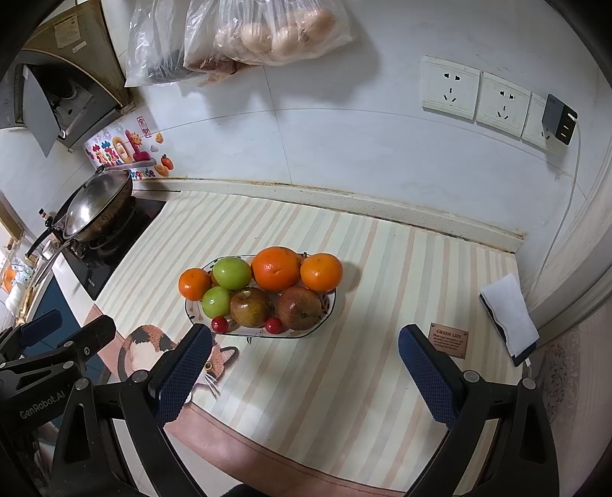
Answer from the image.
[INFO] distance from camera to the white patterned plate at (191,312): 0.39 meters
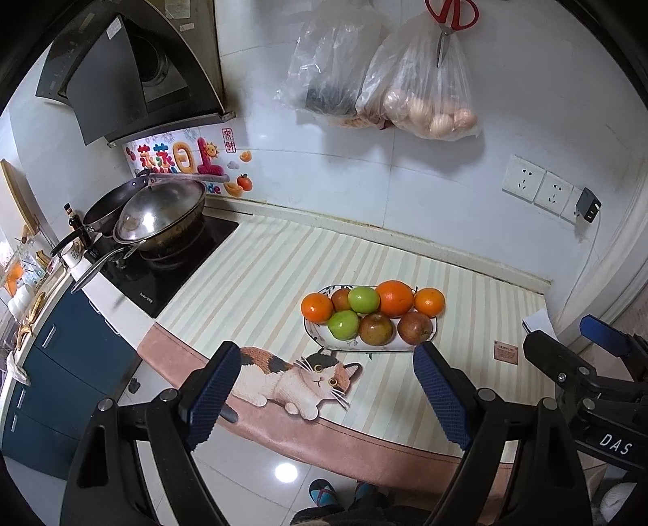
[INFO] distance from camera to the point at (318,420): 0.39 meters
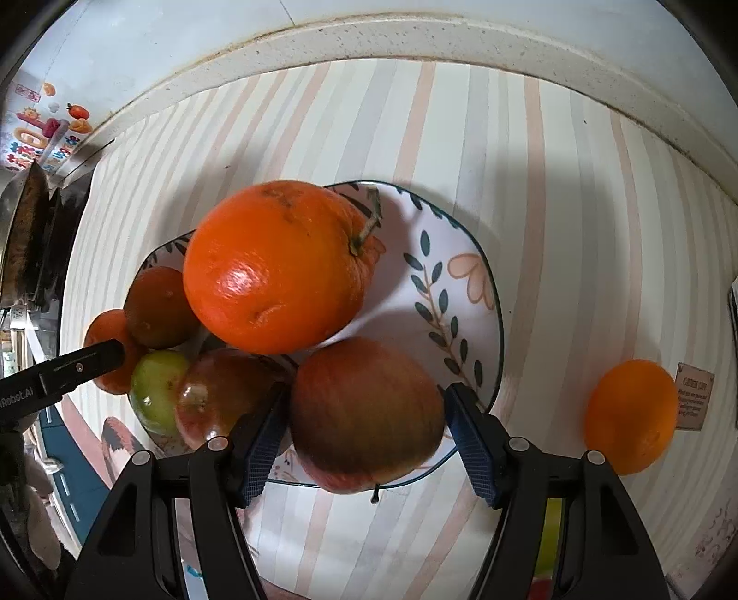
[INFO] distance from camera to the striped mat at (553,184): 0.14 meters
